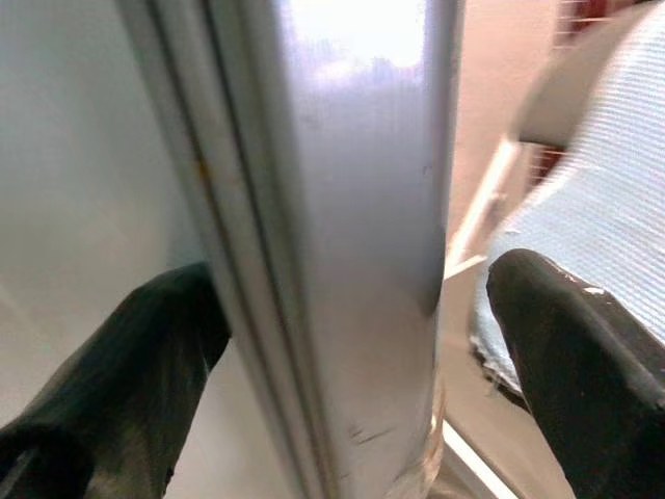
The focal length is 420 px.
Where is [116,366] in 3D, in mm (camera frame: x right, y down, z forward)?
(-31, 18, 60)

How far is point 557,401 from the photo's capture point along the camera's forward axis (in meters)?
0.074

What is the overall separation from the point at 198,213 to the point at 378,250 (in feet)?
0.101

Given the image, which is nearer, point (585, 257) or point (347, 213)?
point (347, 213)

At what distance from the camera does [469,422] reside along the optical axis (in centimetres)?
46.7

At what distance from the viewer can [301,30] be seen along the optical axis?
55 millimetres

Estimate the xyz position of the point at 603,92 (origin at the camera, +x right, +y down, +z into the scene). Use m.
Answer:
(0.312, -0.175, 0.479)

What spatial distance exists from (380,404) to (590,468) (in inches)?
1.71

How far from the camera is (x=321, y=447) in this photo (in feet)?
0.321

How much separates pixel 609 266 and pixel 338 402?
1.462 ft

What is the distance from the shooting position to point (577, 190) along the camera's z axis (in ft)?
1.552

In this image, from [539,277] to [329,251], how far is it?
4.2 cm

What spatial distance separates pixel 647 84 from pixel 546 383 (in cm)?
50.0

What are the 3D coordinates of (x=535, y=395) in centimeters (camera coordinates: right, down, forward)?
(3.9, 2.9, 8.1)

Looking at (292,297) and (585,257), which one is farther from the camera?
(585,257)

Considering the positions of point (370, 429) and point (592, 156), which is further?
point (592, 156)

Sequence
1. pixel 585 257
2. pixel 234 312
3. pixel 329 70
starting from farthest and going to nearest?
1. pixel 585 257
2. pixel 234 312
3. pixel 329 70

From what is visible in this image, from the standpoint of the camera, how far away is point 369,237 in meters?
0.071

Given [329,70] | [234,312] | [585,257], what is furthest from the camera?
[585,257]

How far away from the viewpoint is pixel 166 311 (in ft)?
0.229

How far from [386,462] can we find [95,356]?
0.085 metres

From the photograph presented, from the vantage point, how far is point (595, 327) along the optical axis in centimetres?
6.5

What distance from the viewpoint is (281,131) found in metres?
0.059
